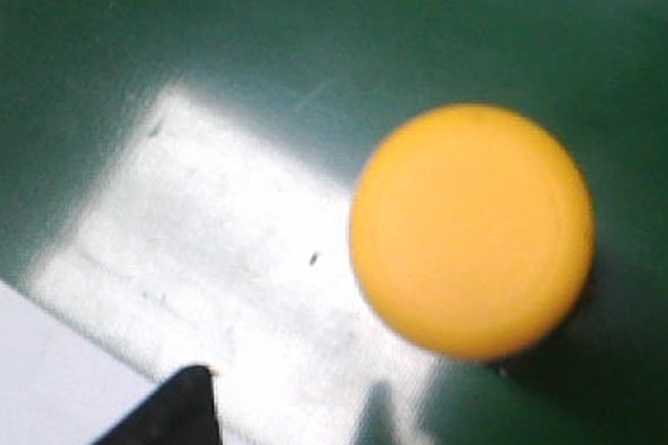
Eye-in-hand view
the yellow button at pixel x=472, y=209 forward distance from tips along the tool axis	0.02 m
